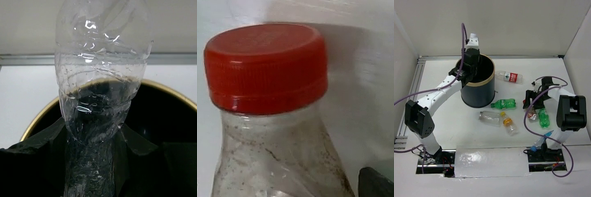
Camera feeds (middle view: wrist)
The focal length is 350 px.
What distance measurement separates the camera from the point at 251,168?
0.114 meters

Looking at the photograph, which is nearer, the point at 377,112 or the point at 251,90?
the point at 251,90

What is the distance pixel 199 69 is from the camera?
15.9 centimetres

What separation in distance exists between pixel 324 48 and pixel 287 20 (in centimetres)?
2.3

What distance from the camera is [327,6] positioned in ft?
0.389

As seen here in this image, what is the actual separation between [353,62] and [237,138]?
0.048 m

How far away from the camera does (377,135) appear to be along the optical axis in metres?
0.133

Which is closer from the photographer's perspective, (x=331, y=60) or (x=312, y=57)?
(x=312, y=57)

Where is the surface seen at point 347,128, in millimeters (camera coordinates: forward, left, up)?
(138, -20, -12)

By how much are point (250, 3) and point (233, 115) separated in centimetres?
4.5

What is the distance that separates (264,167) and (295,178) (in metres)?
0.011

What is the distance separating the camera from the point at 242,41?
112mm

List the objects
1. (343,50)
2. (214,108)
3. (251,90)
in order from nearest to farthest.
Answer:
(251,90), (343,50), (214,108)

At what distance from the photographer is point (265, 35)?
11.6 cm

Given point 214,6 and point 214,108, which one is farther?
point 214,108

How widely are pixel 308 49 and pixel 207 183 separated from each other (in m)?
0.127

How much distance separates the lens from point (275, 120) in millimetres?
109

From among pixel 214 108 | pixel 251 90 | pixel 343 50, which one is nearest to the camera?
pixel 251 90

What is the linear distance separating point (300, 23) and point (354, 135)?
48 mm

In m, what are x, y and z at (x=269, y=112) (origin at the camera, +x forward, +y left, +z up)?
(0.105, 0.008, -0.004)

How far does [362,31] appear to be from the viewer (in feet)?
0.384

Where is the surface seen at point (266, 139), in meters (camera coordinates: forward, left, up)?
(0.111, 0.009, -0.013)

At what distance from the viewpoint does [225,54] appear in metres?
0.104
